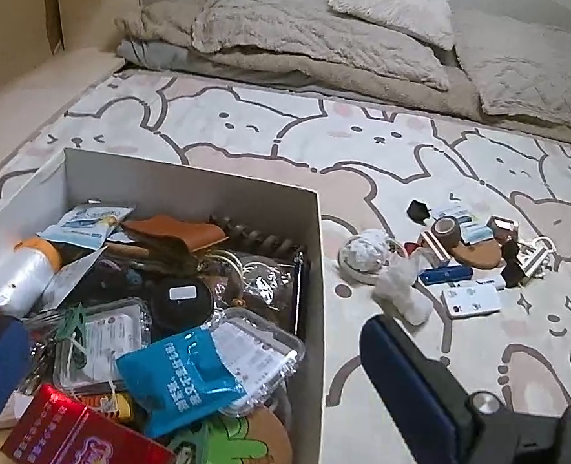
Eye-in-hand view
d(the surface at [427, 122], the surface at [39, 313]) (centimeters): 88
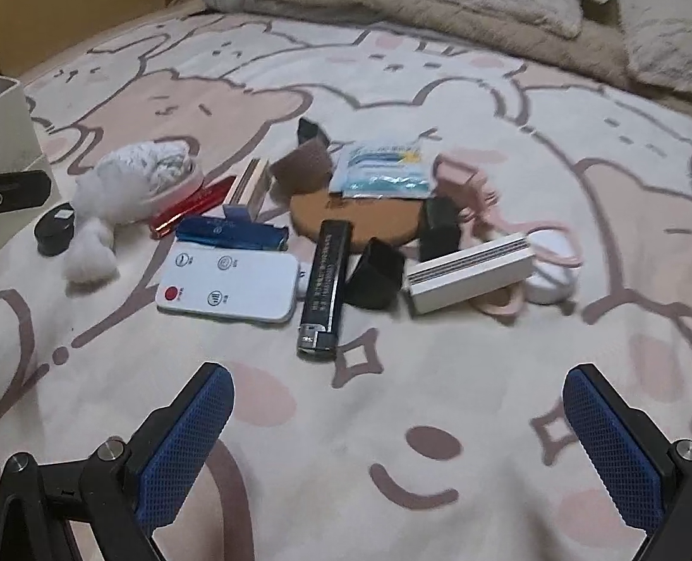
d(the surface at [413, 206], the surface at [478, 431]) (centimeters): 15
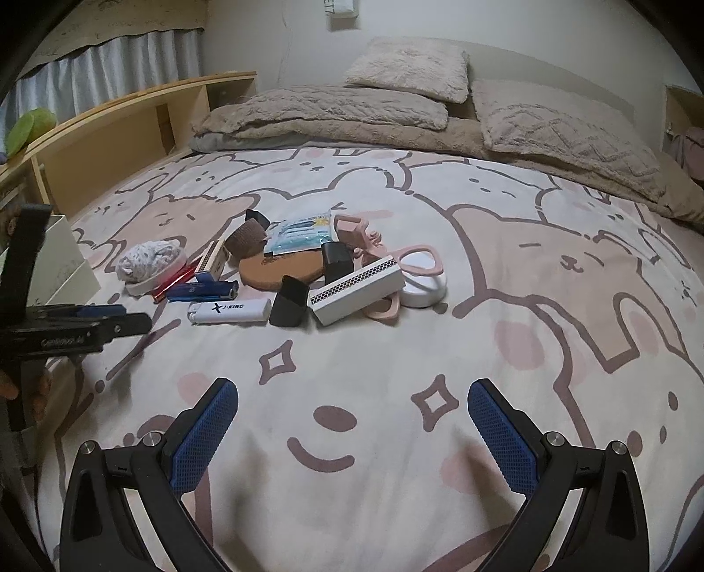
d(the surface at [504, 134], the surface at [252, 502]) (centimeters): 78
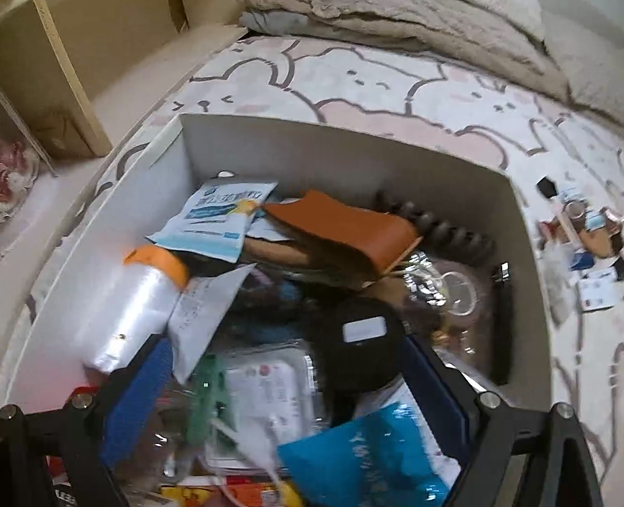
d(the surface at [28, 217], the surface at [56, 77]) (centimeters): 18
